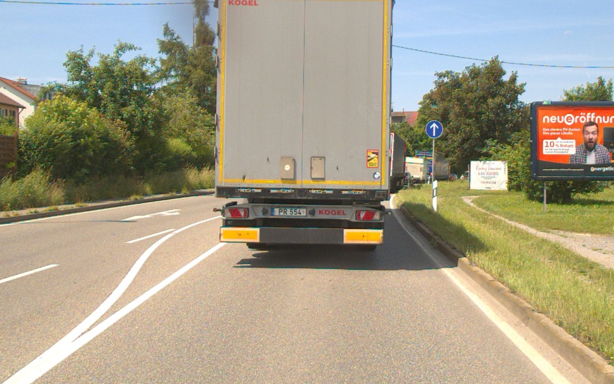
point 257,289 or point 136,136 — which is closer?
point 257,289

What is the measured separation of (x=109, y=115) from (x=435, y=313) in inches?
1025

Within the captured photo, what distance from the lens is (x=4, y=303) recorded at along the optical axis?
813 cm

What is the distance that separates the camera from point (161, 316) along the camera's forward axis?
24.4ft

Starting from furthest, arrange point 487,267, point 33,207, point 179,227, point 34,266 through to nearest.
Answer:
point 33,207 > point 179,227 > point 34,266 > point 487,267

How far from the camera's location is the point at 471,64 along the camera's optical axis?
52.0m

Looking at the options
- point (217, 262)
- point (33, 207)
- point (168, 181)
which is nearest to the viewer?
point (217, 262)

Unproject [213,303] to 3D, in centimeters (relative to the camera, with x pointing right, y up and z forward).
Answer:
(-102, -116, 811)

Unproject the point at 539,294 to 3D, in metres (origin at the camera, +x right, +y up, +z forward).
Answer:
(2.37, -1.00, 7.46)

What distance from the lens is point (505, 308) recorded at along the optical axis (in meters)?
7.89

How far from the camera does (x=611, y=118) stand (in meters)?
27.3

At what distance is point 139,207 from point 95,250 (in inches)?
471

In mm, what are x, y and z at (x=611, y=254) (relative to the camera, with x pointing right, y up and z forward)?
(6741, -1325, 16114)

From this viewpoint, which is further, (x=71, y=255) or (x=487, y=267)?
(x=71, y=255)

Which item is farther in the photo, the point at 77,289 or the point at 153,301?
the point at 77,289

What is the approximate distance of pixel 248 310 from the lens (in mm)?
7749

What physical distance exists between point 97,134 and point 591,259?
17.4 meters

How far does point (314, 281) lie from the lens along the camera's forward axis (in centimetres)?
977

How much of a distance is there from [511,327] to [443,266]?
4.18 meters

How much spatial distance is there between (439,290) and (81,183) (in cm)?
1948

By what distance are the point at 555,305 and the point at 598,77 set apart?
187ft

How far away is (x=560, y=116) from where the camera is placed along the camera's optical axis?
27344 millimetres

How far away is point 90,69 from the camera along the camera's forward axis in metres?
31.9
